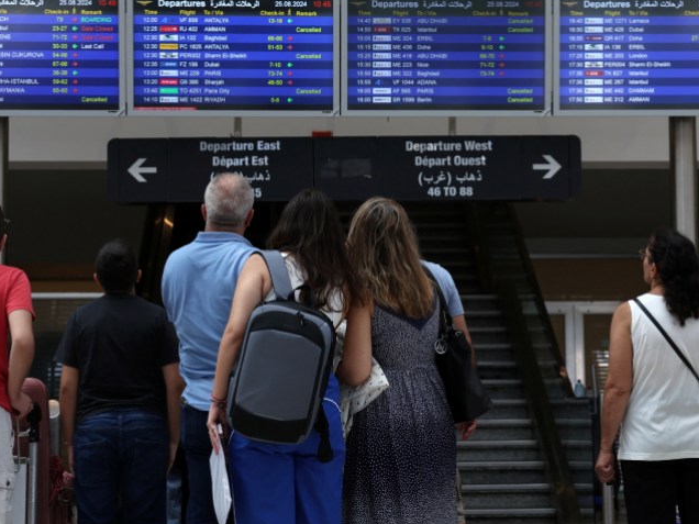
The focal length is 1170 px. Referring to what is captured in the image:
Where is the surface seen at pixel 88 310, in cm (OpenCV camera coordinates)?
(-109, 20, 488)

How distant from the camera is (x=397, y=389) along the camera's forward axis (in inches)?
156

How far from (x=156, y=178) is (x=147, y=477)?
107 inches

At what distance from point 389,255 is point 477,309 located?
7.12 meters

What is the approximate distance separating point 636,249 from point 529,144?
31.0ft

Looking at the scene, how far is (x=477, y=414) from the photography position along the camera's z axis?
401cm

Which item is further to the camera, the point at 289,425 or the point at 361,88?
the point at 361,88

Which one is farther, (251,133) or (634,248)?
(634,248)

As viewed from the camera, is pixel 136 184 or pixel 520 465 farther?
pixel 520 465

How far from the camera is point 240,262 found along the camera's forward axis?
13.6ft

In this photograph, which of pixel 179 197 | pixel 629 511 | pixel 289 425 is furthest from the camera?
pixel 179 197

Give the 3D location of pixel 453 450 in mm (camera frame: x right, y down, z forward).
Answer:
(359, 654, 4047)

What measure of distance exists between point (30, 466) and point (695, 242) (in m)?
3.93

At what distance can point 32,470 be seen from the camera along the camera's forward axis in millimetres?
4880

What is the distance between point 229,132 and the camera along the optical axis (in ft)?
29.6

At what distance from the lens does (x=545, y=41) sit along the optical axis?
724 centimetres

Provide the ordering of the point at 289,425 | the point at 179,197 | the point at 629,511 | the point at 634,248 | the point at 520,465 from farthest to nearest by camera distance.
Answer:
the point at 634,248
the point at 520,465
the point at 179,197
the point at 629,511
the point at 289,425

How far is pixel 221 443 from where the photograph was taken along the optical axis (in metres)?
3.66

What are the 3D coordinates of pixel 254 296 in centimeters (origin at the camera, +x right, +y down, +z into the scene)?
(-30, 11, 374)

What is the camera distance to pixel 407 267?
13.4ft

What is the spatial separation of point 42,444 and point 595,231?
11.3 meters

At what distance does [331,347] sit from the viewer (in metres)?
3.63

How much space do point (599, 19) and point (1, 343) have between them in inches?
176
